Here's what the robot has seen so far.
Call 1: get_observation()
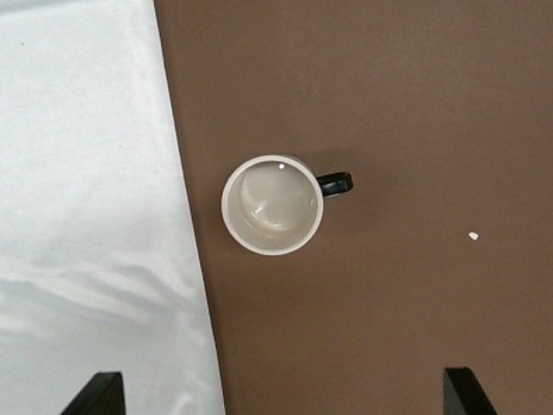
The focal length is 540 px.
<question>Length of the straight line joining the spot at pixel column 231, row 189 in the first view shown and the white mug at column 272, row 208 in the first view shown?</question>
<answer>about 7.8 cm</answer>
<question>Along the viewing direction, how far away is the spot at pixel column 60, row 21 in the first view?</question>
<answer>about 58.4 cm</answer>
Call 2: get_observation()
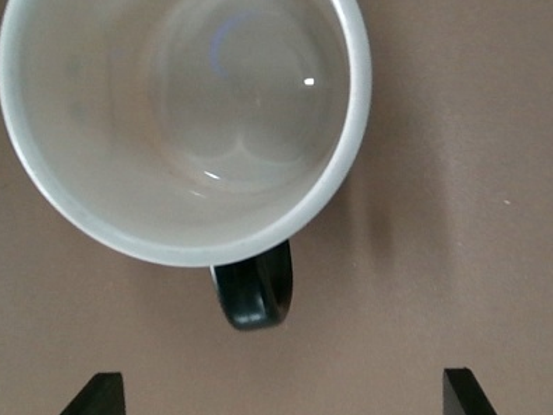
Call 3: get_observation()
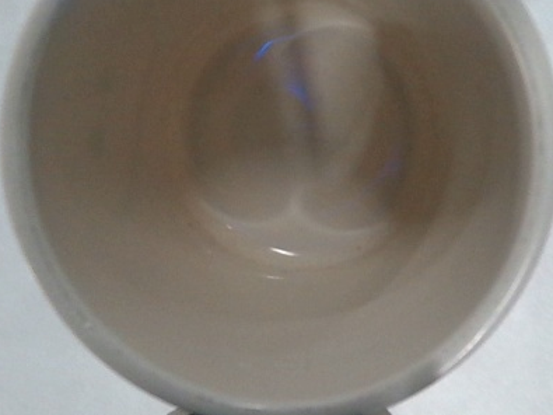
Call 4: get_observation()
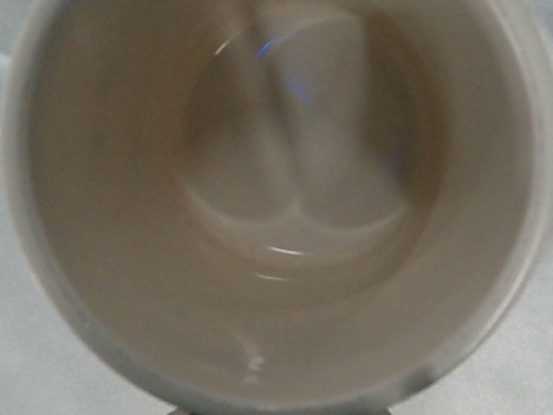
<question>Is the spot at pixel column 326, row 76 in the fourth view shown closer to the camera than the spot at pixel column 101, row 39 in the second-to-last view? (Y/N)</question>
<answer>N</answer>
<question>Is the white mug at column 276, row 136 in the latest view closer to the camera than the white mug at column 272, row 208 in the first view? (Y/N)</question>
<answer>Y</answer>
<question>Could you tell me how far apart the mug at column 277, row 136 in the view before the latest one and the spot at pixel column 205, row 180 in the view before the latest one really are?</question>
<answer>about 2.7 cm</answer>
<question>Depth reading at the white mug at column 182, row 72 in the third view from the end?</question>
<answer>about 22.2 cm</answer>
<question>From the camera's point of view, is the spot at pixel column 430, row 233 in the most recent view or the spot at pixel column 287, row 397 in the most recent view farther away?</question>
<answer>the spot at pixel column 430, row 233 in the most recent view</answer>
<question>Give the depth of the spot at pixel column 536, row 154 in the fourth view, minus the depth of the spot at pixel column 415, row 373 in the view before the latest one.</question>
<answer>7.0 cm</answer>
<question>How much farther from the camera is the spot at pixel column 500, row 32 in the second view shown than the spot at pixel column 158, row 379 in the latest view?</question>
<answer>10.2 cm</answer>
